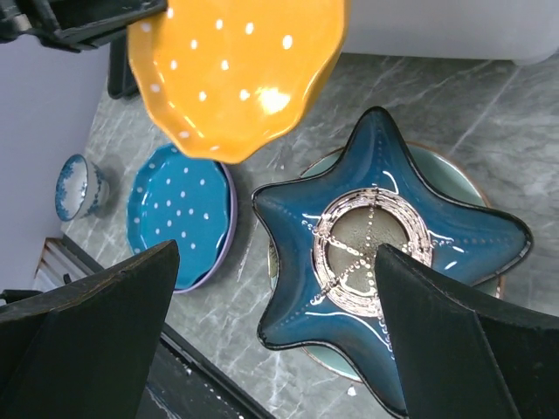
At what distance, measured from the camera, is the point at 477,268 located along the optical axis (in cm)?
22.5

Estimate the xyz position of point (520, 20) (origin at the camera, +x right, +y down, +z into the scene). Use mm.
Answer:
(146, -117, 212)

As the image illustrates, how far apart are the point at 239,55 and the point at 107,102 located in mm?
567

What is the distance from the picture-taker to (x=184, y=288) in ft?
1.390

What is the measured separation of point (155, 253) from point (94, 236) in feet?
1.941

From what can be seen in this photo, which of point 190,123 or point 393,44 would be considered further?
point 393,44

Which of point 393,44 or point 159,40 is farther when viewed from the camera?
point 393,44

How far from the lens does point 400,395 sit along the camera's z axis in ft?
0.753

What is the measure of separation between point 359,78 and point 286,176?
0.436 feet

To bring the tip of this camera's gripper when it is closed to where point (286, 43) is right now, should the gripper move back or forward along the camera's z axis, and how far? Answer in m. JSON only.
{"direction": "forward", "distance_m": 0.054}

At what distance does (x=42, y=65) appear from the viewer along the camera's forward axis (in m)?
0.643

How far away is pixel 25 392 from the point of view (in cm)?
6.7

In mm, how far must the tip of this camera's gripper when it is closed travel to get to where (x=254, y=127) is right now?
107

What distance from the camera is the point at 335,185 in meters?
0.291

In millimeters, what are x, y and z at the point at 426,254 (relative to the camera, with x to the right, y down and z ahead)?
(105, 35, 256)

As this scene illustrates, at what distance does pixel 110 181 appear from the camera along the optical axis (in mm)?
627

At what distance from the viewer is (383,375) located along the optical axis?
0.244m

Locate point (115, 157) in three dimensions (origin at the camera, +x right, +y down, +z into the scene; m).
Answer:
(-0.314, -0.093, 0.629)

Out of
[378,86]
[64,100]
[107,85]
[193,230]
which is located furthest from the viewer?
[64,100]

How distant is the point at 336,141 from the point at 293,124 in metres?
0.183

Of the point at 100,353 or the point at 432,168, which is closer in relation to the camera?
the point at 100,353

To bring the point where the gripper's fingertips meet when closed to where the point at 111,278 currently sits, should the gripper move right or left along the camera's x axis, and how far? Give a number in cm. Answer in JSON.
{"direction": "left", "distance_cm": 4.6}

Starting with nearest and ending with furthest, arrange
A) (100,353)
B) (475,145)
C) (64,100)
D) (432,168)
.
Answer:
1. (100,353)
2. (432,168)
3. (475,145)
4. (64,100)

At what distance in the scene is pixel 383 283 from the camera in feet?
0.447

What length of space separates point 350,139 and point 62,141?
673 millimetres

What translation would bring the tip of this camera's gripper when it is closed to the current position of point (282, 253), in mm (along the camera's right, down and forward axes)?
(2, 22, 154)

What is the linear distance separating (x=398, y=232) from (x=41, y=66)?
0.723 meters
